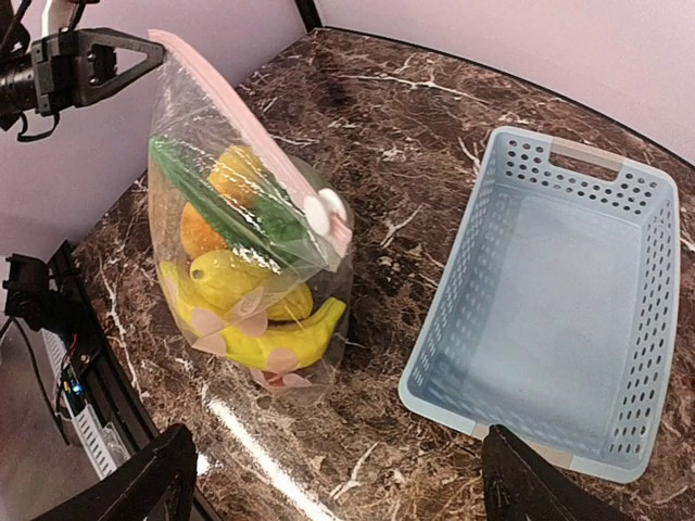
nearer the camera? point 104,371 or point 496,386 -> Point 496,386 is closer to the camera.
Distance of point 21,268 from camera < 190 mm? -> nope
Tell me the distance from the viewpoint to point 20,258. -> Its depth is about 389 mm.
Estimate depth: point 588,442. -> 259 mm from the camera.
